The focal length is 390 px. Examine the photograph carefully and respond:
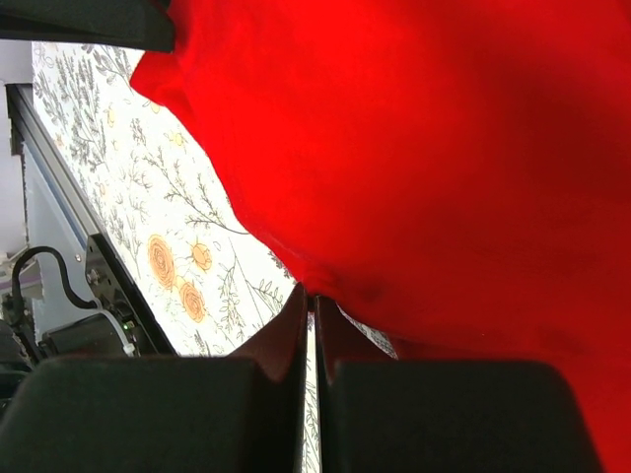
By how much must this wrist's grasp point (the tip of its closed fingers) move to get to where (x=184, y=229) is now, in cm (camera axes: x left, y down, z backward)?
(7.8, -2.6, -8.5)

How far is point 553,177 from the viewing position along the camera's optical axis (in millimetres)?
91

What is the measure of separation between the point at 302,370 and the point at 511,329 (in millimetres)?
67

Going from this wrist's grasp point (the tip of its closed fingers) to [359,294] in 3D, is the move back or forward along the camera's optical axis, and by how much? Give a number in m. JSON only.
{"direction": "back", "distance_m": 0.018}

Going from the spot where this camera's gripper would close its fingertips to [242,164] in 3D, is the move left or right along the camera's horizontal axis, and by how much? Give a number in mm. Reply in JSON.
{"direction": "left", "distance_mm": 28}

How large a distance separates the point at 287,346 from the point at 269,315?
0.11 meters

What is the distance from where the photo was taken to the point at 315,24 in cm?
11.9

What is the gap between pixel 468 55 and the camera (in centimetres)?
9.4

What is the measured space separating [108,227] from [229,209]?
0.18 meters

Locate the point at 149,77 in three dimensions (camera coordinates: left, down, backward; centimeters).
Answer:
(8.2, -8.1, -19.0)

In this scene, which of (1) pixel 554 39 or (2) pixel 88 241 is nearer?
(1) pixel 554 39

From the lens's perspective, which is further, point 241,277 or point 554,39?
point 241,277

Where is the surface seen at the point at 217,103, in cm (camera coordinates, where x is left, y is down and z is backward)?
(4.0, -5.6, -15.7)

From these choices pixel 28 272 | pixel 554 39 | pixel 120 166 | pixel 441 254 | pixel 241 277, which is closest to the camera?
pixel 554 39

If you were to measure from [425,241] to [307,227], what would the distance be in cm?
4.2

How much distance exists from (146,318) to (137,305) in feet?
0.05

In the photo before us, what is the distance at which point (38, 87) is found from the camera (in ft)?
1.19

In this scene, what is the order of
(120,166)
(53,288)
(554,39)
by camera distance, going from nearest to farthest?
(554,39), (120,166), (53,288)

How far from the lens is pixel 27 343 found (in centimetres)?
28.5

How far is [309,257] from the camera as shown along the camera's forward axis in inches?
5.42

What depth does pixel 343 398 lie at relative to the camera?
0.03m

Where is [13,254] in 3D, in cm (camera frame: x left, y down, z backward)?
(45.6, 2.1, -57.6)

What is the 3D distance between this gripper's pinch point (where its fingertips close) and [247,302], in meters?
0.07

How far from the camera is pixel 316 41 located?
0.395ft

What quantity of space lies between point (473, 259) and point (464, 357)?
3.2 cm

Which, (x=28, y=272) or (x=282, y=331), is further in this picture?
(x=28, y=272)

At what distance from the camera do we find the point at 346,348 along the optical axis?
3.32 inches
